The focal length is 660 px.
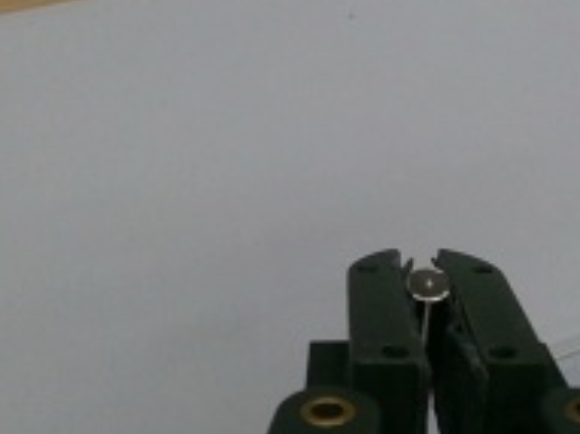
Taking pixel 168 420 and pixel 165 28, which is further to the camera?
pixel 165 28

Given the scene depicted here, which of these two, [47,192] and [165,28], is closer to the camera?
[47,192]

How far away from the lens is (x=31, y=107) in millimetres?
240

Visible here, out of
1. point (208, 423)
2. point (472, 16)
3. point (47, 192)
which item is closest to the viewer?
point (208, 423)

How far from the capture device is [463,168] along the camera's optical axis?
20.2cm

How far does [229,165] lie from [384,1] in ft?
0.358

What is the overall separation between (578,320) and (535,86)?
0.098 meters

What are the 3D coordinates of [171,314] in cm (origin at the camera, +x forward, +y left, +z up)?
(17.4, 3.0, -2.6)

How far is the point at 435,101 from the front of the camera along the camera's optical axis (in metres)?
0.226

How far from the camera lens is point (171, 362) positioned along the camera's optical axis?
164 millimetres

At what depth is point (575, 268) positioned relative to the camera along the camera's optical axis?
17.2 centimetres

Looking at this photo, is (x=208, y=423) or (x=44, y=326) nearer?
(x=208, y=423)

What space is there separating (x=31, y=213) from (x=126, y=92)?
0.199 ft

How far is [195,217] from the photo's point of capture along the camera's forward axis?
0.197 meters

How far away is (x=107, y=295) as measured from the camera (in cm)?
18.0

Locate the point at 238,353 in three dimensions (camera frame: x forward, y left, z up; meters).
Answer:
(0.164, 0.013, -0.034)

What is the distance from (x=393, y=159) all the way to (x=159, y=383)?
0.325ft

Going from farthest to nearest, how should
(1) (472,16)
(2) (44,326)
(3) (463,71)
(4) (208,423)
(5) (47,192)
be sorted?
(1) (472,16) → (3) (463,71) → (5) (47,192) → (2) (44,326) → (4) (208,423)

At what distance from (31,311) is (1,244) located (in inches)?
1.12

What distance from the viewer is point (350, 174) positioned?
20.4cm

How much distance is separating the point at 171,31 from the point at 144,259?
115 mm

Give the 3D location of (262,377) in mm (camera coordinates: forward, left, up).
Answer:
(158, 6, -39)

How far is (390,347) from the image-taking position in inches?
3.19
